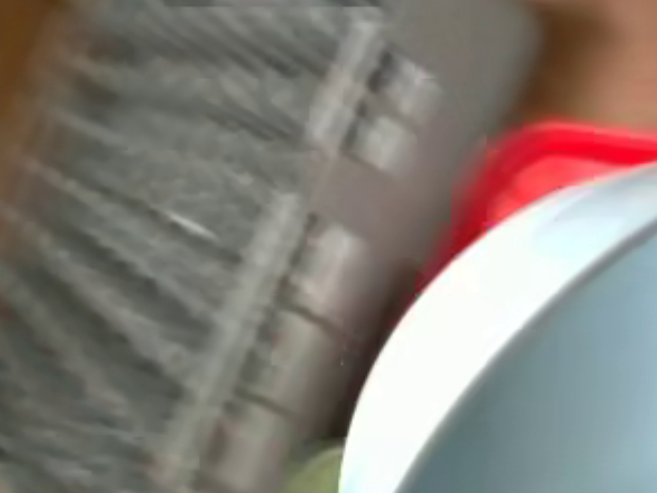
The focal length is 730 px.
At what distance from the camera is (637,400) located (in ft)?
0.462

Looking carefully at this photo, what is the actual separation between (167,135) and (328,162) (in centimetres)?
27.8

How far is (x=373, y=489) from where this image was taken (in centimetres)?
7.7

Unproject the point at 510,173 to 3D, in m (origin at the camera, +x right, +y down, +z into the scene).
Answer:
(0.098, -0.039, 0.393)

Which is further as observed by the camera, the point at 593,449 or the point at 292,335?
the point at 292,335

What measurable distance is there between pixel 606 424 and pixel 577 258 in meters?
0.082

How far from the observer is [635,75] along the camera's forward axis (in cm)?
36.3

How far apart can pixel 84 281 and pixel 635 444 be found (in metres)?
0.601

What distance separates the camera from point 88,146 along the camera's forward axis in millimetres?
686

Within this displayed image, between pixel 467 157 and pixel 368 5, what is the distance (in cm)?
10.1

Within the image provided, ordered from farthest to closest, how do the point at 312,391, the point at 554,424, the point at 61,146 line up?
the point at 61,146, the point at 312,391, the point at 554,424

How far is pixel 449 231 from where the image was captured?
39.9 cm

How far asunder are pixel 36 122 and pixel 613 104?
556 millimetres

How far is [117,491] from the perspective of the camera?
51.6cm

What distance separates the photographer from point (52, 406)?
0.609 m

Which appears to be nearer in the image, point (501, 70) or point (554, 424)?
point (554, 424)

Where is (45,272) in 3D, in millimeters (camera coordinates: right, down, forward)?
(-277, 26, 716)

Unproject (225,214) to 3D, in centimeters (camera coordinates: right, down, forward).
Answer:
(-7.6, -2.4, 54.1)

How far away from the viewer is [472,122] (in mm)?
410

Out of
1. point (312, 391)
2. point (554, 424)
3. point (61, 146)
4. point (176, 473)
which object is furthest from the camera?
point (61, 146)

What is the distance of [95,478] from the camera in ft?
1.759

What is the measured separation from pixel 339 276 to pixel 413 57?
121 millimetres

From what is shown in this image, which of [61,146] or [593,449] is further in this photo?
[61,146]
